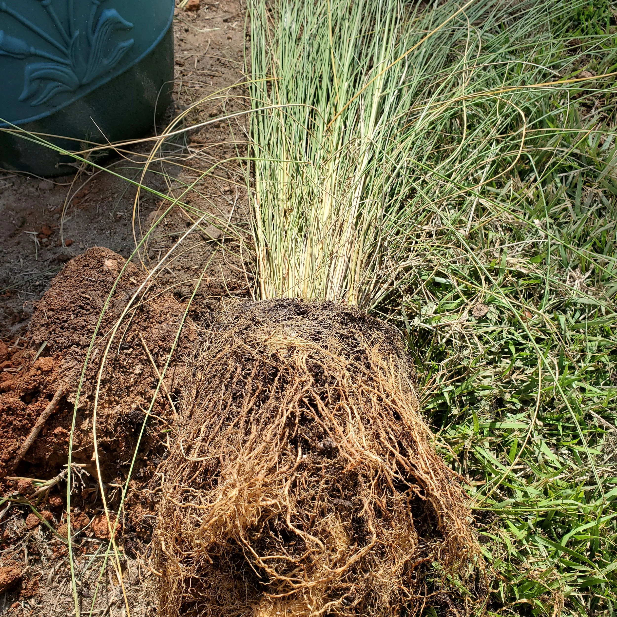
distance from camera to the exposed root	52.9 centimeters
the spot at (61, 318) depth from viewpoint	61.5 centimeters
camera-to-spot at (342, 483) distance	53.3 centimeters
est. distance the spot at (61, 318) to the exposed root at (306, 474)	25.0 centimeters
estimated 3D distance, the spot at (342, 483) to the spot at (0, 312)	37.6 centimeters
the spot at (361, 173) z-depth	66.6 centimeters
